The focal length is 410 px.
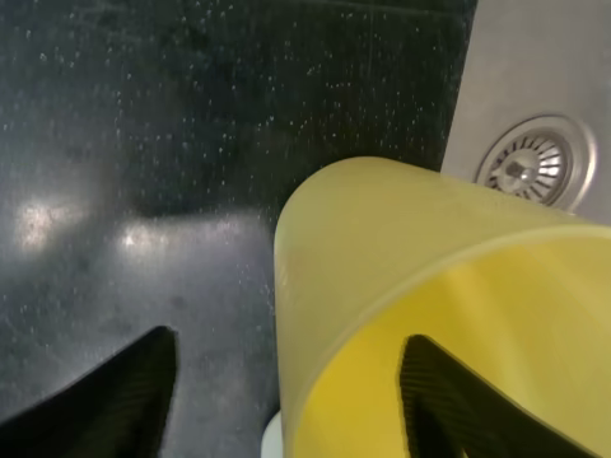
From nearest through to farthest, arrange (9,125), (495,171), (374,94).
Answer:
(9,125), (374,94), (495,171)

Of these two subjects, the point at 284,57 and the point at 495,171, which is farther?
the point at 495,171

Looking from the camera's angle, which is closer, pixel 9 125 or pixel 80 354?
pixel 9 125

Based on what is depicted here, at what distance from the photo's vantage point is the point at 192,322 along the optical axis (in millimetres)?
148

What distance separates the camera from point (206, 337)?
15.2cm

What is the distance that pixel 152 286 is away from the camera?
138 millimetres

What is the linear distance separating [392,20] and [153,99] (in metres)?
0.076

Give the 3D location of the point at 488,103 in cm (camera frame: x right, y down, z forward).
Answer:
(6.2, -4.3, 14.7)

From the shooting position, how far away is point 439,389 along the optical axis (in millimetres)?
68

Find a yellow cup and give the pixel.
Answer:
(469, 293)

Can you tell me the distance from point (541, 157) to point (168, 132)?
0.137 m

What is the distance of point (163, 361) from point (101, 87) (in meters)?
0.077

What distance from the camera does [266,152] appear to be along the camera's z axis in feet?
0.433

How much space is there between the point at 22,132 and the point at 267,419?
0.142m

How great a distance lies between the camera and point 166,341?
0.095 meters

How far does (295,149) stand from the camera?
5.31 inches

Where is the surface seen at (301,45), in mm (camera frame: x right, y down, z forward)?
(-2, -55, 123)

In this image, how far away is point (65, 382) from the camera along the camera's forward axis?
0.466 feet
